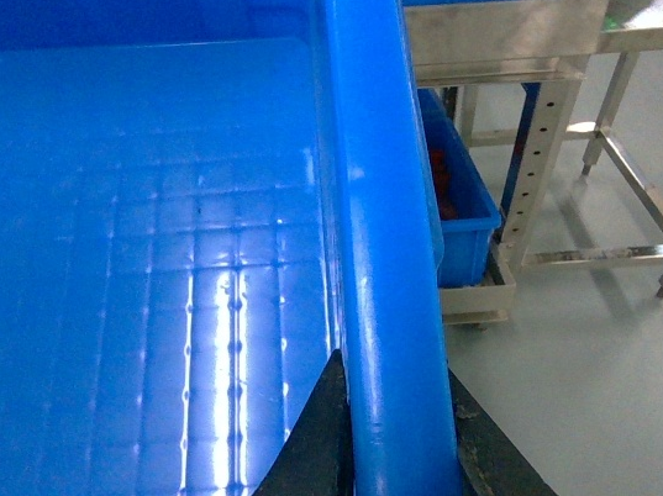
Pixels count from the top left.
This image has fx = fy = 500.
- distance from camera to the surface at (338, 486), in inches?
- 2.9 inches
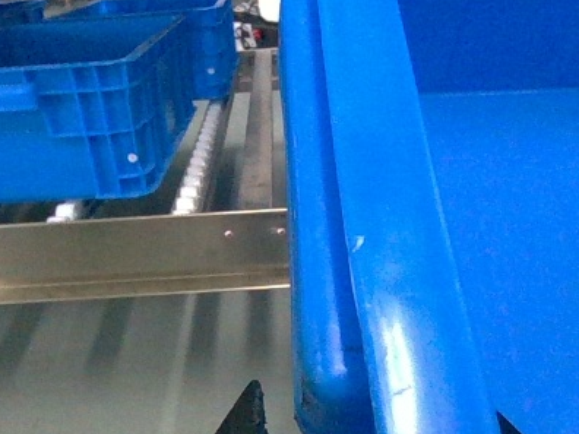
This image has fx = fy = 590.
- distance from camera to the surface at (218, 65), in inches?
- 44.1 inches
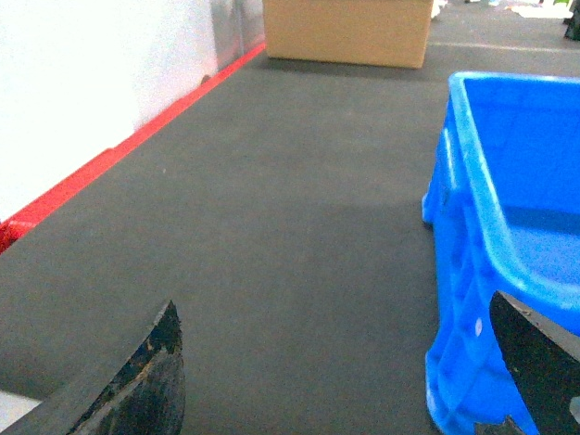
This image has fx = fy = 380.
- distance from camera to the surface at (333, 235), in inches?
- 18.2 inches
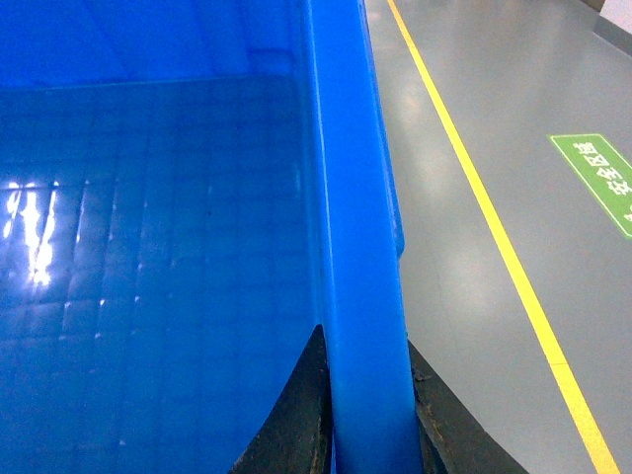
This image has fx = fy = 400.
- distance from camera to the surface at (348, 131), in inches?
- 3.7 inches
